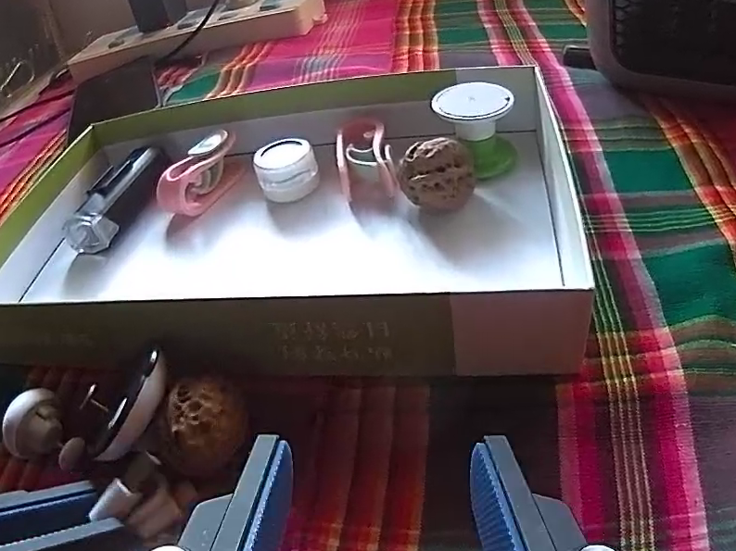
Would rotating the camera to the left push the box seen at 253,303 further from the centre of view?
No
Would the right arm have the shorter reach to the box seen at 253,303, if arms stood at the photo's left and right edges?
No
